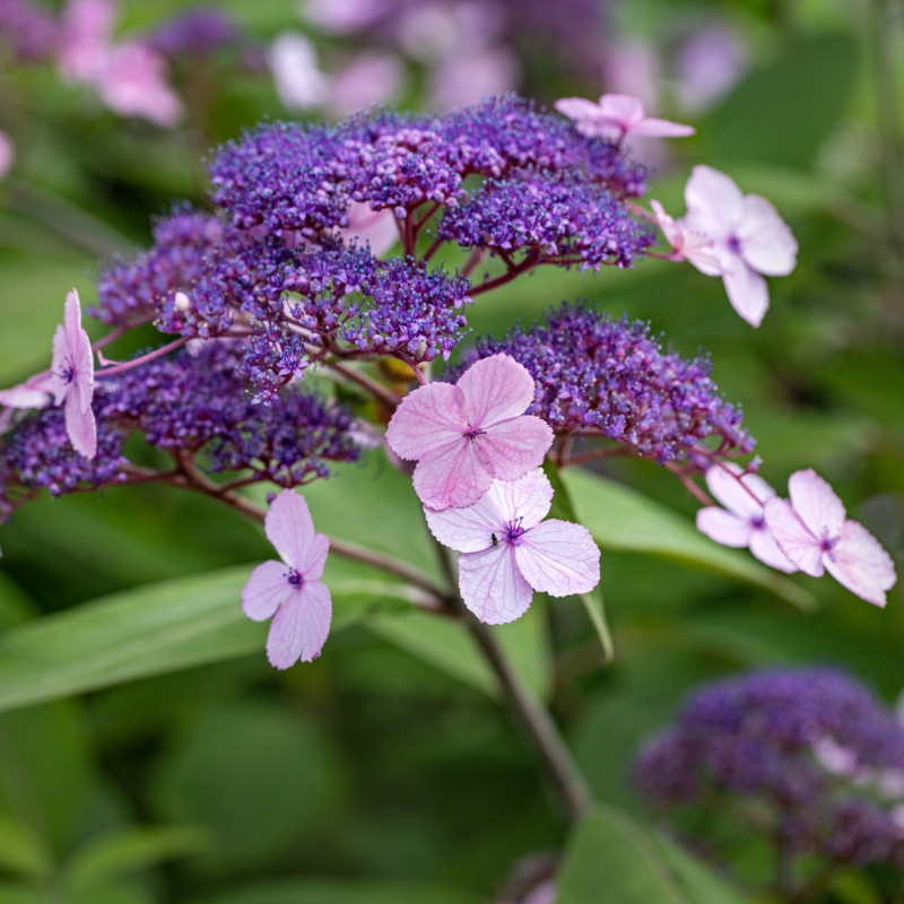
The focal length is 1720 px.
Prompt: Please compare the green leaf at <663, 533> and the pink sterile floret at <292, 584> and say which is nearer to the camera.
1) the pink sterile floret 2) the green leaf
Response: 1)

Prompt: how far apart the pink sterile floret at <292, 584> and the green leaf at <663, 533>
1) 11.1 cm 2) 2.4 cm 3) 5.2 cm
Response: 1)

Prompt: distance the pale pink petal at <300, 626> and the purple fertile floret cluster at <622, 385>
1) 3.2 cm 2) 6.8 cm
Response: 2)

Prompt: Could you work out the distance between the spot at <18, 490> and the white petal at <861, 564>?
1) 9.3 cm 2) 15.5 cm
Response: 2)

